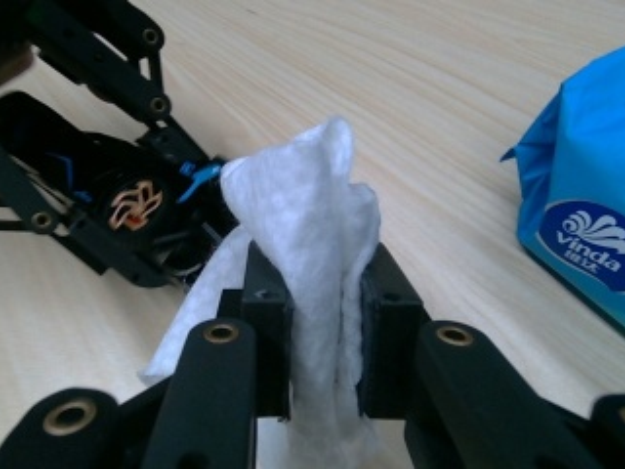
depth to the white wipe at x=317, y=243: 8.4 centimetres
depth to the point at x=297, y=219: 8.5 centimetres
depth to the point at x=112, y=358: 16.3 centimetres
